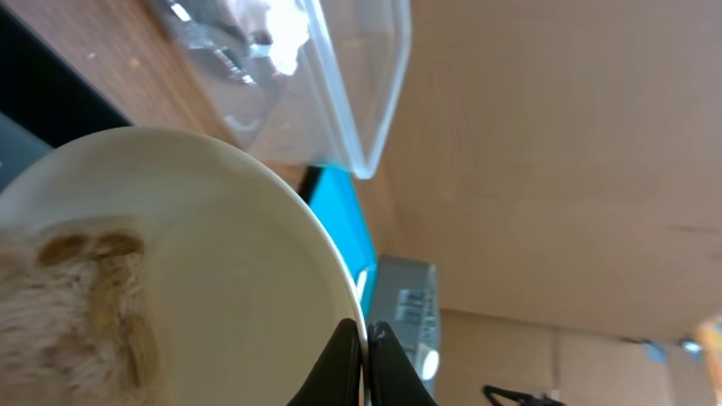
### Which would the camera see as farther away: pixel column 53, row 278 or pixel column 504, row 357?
Pixel column 504, row 357

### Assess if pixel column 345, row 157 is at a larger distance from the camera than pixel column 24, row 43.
Yep

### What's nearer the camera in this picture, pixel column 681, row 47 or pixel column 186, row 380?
Pixel column 186, row 380

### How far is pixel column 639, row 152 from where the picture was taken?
56.1 cm

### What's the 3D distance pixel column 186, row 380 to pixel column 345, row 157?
15.0 cm

